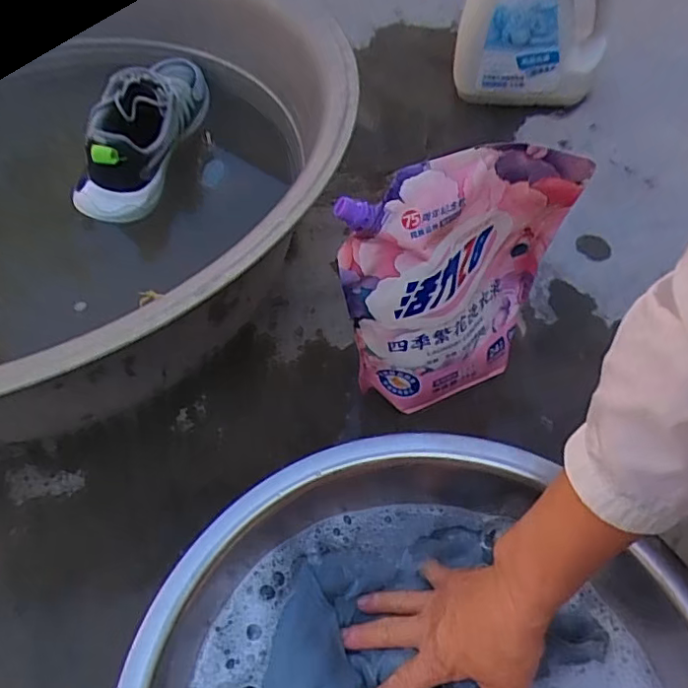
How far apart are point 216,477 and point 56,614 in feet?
0.579

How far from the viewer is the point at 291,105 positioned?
27.71 inches

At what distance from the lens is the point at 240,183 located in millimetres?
728

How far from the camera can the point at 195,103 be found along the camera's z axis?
762 millimetres

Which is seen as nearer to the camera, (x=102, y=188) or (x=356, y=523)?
(x=356, y=523)

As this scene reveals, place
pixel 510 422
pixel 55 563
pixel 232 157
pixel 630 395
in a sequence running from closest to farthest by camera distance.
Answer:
pixel 630 395, pixel 55 563, pixel 510 422, pixel 232 157

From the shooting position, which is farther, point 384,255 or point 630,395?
point 384,255

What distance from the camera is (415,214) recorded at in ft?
1.450

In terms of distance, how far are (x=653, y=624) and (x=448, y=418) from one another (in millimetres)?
253

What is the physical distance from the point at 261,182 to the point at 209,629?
512 mm

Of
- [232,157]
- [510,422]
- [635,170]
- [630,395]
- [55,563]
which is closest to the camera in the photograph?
[630,395]

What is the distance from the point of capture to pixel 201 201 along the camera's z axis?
741 mm

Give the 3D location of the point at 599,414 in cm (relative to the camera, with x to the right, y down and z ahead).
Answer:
(13.6, 3.7, 30.9)

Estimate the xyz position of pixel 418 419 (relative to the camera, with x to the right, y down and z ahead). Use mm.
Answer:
(78, 79, 613)

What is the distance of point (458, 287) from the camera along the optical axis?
0.513 m

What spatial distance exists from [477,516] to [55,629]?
376 mm

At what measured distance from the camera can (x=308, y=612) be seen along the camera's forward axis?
43.5 cm

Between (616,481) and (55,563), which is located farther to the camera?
(55,563)

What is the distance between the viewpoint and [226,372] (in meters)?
0.646

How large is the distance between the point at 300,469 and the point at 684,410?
0.267 meters

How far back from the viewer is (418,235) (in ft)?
1.482

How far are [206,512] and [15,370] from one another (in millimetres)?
227

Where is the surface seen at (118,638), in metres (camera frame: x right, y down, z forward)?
(-0.195, 0.255, 0.504)
